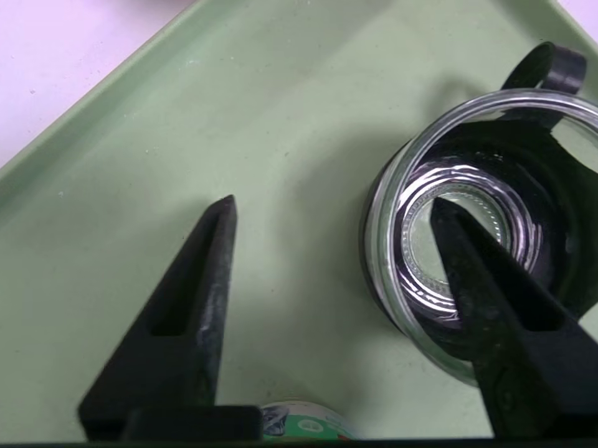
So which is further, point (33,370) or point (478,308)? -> point (33,370)
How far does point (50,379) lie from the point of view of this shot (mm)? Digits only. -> 140
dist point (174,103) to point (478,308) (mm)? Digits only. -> 121
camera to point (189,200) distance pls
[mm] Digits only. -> 145
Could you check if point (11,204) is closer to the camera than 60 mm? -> No.
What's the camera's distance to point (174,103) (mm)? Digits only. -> 147
